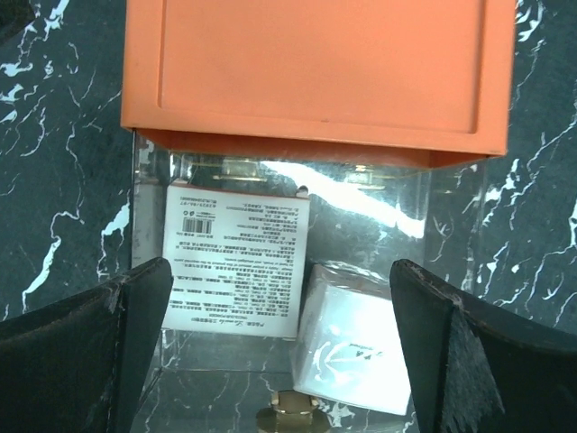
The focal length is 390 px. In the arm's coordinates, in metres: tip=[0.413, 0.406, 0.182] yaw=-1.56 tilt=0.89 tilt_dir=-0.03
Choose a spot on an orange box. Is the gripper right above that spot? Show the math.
Orange box: at (361, 81)
Going straight down, the gripper lands at: (277, 254)
Error right in the picture ≈ 0.036 m
Error up in the picture ≈ 0.077 m
Picture right, in the arm's axes = (cos(yaw), sin(yaw)) = (cos(-1.56), sin(-1.56)) = (0.011, -1.000)
Picture up, in the arm's axes = (-sin(yaw), cos(yaw)) = (1.000, 0.011)
Move = error right × picture right + error up × picture up = 0.036 × (0.011, -1.000) + 0.077 × (1.000, 0.011) = (0.077, -0.035) m
Goal = tip + move = (0.413, 0.406) + (0.077, -0.035) = (0.490, 0.371) m
Distance to move = √(0.077² + (-0.035)²) = 0.085 m
Lined up (within 0.02 m)? 0.085 ≥ 0.02, so no
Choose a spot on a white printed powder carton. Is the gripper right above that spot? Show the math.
White printed powder carton: at (350, 370)
Going straight down, the gripper lands at: (277, 254)
Error right in the picture ≈ 0.033 m
Error up in the picture ≈ -0.052 m
Picture right, in the arm's axes = (cos(yaw), sin(yaw)) = (cos(-1.56), sin(-1.56)) = (0.011, -1.000)
Picture up, in the arm's axes = (-sin(yaw), cos(yaw)) = (1.000, 0.011)
Move = error right × picture right + error up × picture up = 0.033 × (0.011, -1.000) + (-0.052) × (1.000, 0.011) = (-0.052, -0.034) m
Goal = tip + move = (0.413, 0.406) + (-0.052, -0.034) = (0.361, 0.372) m
Distance to move = √((-0.052)² + (-0.034)²) = 0.062 m
Lined up (within 0.02 m)? 0.062 ≥ 0.02, so no
